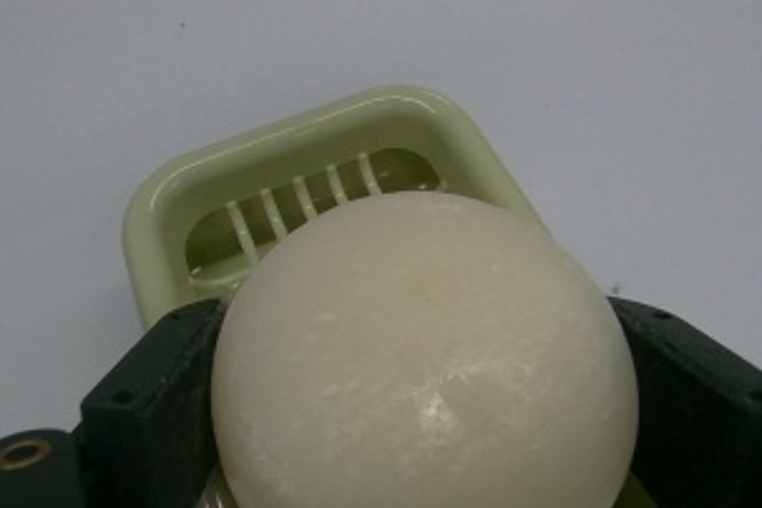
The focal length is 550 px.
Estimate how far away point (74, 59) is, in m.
0.184
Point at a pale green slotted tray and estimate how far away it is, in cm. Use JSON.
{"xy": [388, 142], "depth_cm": 13.7}
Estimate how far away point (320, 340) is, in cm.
7.5
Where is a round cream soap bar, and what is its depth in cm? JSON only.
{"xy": [426, 378], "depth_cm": 7.1}
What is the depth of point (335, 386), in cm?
7.2
